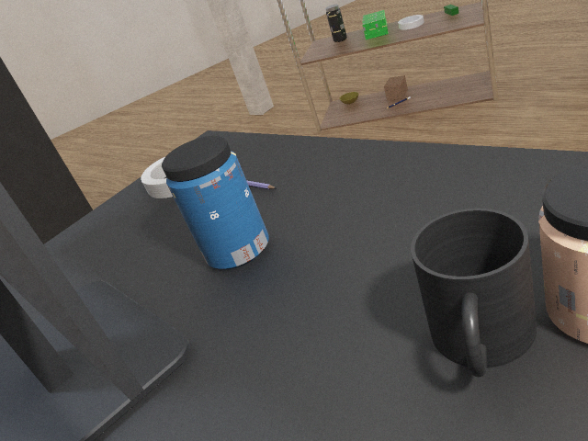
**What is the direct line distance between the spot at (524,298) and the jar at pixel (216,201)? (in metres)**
0.309 metres.

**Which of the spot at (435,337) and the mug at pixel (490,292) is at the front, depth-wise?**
The mug at pixel (490,292).

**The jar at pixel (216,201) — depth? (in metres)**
0.556 metres.

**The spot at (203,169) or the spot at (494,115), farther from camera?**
The spot at (494,115).

